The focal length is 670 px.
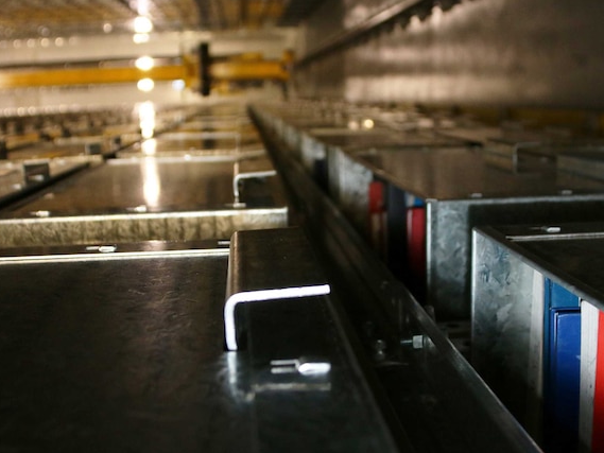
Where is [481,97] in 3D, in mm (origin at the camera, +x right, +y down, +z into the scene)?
(1177, -850, 4381)

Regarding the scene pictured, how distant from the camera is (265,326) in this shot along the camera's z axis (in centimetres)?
68

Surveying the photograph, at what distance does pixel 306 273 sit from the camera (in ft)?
2.43

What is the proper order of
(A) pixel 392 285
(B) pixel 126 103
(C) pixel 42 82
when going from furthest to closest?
(B) pixel 126 103 → (C) pixel 42 82 → (A) pixel 392 285

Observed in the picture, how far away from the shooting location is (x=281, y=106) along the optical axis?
9.52 m

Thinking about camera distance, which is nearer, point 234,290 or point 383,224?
point 234,290

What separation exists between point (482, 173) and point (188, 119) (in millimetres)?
5429

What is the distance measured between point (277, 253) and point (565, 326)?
1.57 feet

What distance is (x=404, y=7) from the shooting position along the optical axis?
457cm

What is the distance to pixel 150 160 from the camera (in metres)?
2.54

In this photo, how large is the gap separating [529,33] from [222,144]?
177 centimetres

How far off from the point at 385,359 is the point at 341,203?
5.69 feet

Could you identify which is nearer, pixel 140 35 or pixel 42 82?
pixel 42 82

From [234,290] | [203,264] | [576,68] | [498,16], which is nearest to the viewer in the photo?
[234,290]

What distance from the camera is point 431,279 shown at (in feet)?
4.86

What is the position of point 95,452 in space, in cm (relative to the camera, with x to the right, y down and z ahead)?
(-16, 17, 51)

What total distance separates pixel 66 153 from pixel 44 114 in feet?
35.9

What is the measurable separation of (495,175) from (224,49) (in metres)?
14.3

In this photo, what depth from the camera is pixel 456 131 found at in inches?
132

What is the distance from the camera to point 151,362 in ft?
2.17

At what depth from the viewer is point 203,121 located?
6.02 m

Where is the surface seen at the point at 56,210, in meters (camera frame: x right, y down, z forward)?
(-0.52, -0.03, 1.42)

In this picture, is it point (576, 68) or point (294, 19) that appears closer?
point (576, 68)
